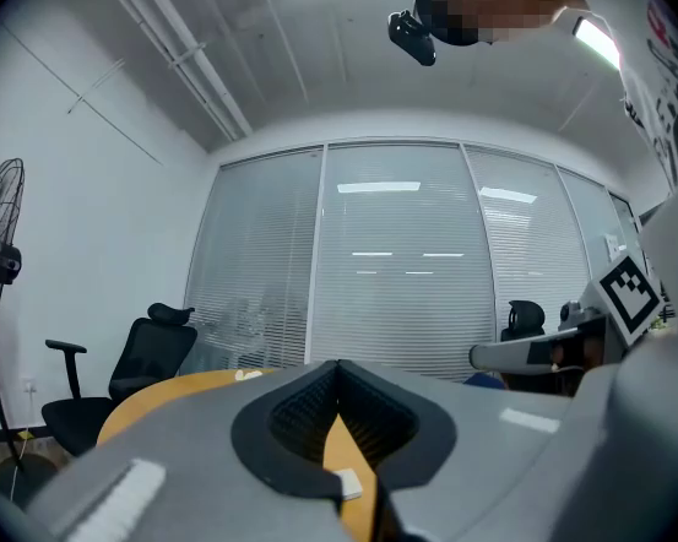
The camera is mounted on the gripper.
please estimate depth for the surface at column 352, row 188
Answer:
Somewhere near 1.23 meters.
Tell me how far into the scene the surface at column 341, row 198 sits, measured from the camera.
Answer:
1.23 meters.
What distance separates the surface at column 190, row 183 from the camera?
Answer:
Somewhere near 1.36 meters.
